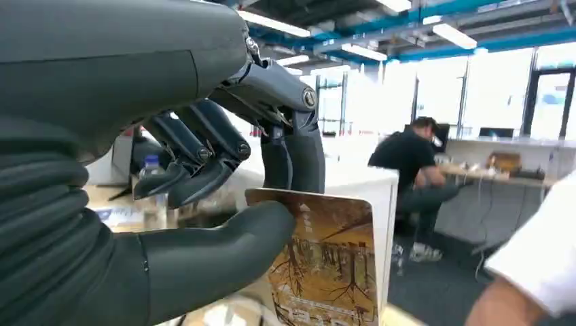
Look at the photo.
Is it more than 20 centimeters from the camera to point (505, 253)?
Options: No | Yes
Yes
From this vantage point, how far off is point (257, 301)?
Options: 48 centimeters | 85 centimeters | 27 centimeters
48 centimeters
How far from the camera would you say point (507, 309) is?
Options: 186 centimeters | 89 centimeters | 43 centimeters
43 centimeters
